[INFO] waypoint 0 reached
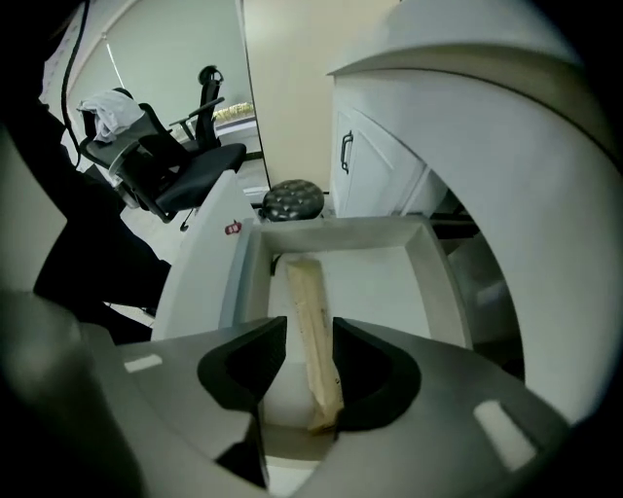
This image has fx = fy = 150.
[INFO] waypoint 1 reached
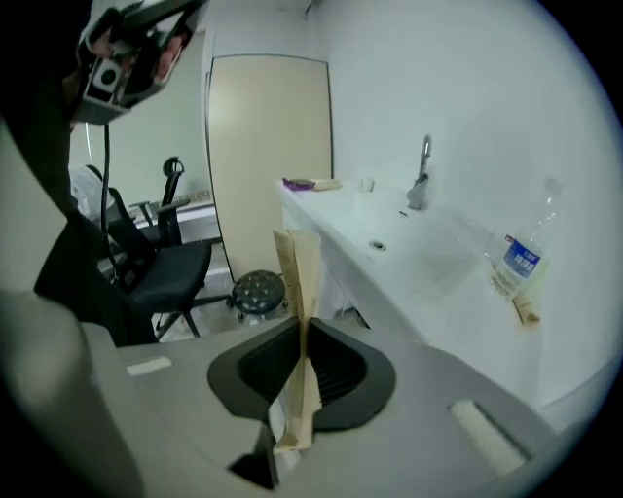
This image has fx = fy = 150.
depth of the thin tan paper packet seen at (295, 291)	10.3 cm
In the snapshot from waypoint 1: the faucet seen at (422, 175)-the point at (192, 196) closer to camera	the faucet seen at (422, 175)
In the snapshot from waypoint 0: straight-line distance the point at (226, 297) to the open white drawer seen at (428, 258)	23.8 cm
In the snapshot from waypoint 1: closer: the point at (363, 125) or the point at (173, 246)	the point at (363, 125)
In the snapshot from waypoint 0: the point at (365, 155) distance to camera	27.7 cm
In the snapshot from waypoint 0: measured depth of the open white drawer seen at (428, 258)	15.1 cm
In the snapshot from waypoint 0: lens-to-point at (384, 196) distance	22.5 cm
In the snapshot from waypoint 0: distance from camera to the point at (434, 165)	10.5 cm
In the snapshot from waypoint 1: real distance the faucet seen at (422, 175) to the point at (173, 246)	142.4 cm
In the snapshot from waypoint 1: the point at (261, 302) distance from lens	80.3 cm
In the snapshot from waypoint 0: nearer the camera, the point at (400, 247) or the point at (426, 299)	the point at (426, 299)
